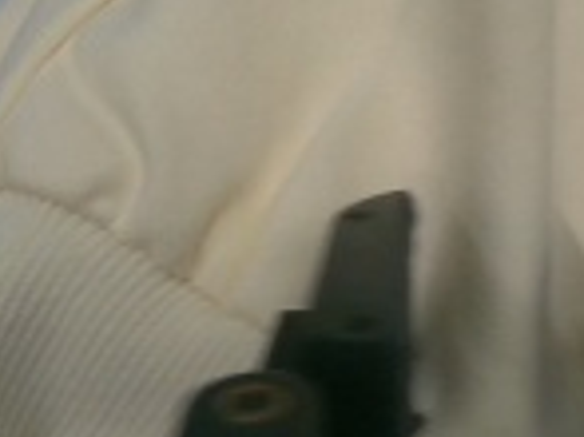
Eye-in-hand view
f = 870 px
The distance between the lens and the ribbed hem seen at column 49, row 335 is 0.12 metres.
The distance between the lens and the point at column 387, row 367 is 0.07 metres.
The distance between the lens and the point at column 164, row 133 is 0.13 metres.
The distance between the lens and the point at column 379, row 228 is 0.10 metres.
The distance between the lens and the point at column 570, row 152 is 0.11 metres.
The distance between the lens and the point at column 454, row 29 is 0.12 metres.
